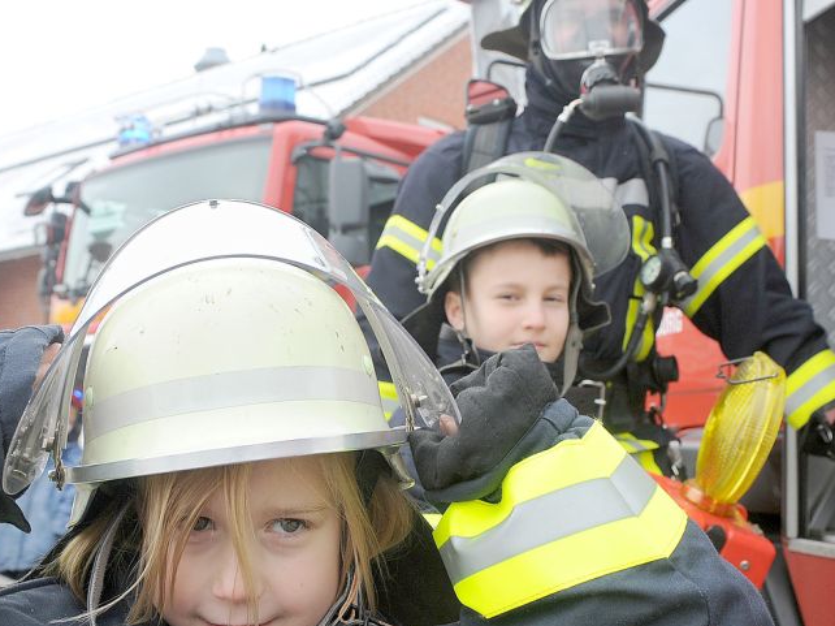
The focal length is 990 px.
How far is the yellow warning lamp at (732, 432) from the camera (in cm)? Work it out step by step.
Endpoints: (770, 356), (707, 511)
True span: about 38.0 cm
Span in pixels = sqrt((770 - 707)^2 + (511 - 356)^2) = 167 px
Distance from the camera = focal length * true span / span in pixels = 990 * 38.0 / 167 = 225.3 cm
